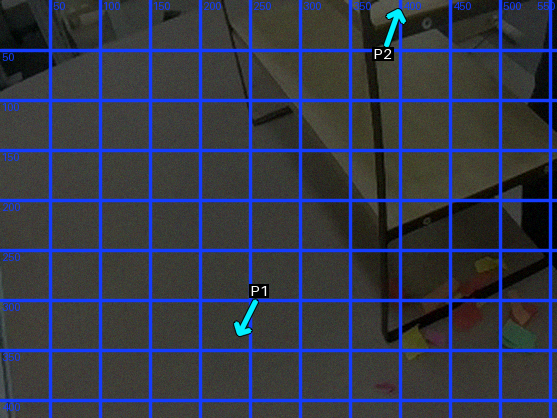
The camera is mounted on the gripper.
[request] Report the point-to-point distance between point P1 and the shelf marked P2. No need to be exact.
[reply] 399 millimeters
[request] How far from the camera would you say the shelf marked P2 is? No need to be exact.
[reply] 352 millimeters
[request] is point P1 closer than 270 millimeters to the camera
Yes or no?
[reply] no
